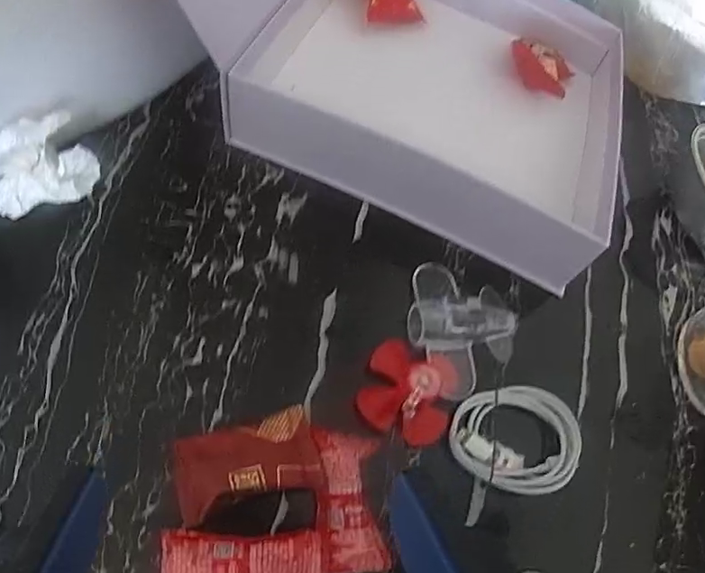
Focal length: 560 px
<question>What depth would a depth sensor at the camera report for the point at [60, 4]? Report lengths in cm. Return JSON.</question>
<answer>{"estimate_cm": 24.3}</answer>
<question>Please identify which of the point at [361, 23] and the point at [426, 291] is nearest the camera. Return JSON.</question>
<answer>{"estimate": "point at [426, 291]"}</answer>
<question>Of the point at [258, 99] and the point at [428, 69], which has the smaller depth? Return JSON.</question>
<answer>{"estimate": "point at [258, 99]"}</answer>
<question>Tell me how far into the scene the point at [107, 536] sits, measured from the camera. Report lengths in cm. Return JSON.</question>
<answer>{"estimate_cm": 22.8}</answer>
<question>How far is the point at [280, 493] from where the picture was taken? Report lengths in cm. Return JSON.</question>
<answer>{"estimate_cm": 24.9}</answer>
